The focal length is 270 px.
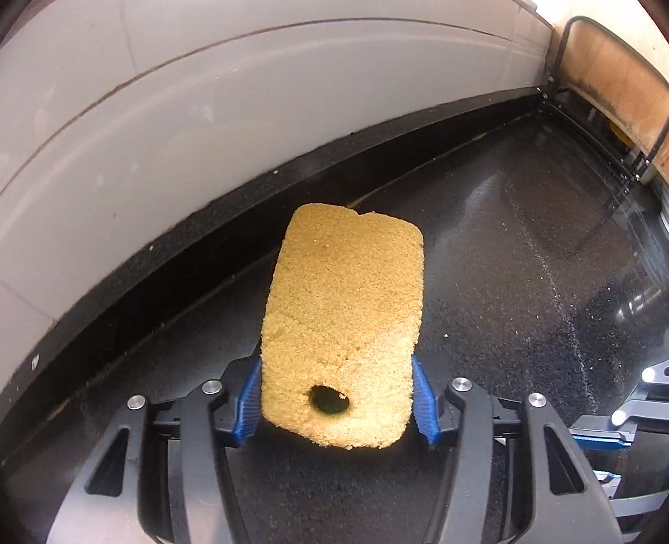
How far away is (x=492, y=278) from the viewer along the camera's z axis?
0.146 metres

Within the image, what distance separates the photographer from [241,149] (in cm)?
10.4

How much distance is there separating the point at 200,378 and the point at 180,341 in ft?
0.080

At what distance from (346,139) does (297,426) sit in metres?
0.146

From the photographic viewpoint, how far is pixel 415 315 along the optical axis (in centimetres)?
10.5

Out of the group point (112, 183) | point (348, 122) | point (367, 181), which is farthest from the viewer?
point (367, 181)

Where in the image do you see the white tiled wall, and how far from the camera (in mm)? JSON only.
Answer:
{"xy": [202, 115], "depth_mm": 80}

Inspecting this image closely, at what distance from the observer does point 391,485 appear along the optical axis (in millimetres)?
93

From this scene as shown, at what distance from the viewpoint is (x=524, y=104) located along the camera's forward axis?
0.252 meters

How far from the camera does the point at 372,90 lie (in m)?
0.122

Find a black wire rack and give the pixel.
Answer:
[617,128]

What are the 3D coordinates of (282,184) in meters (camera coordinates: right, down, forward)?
(-0.026, -0.044, 0.127)

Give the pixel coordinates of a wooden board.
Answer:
(612, 71)

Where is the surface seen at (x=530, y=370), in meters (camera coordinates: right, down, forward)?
(0.113, 0.058, 0.116)

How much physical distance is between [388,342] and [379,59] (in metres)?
0.139

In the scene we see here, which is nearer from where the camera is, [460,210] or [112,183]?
[112,183]

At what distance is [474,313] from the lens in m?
0.135

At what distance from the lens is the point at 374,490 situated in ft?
0.302

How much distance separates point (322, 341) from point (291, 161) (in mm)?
91

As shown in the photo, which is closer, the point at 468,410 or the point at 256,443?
the point at 468,410
